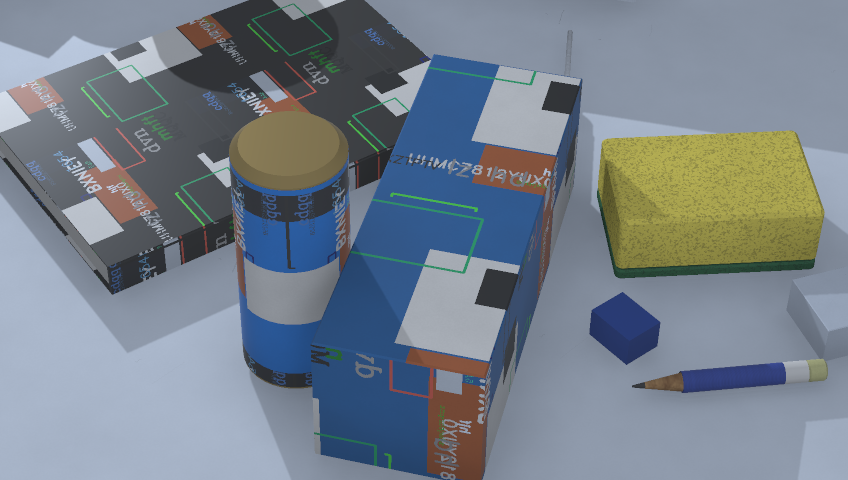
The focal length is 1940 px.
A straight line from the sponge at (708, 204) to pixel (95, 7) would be 40 cm long.
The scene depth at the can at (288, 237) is 86 cm.
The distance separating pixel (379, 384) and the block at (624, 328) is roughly 14 cm.
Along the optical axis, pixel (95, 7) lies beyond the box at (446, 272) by 27 cm.
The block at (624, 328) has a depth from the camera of 94 cm.
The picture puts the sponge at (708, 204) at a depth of 97 cm.
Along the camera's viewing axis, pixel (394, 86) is 108 cm out.
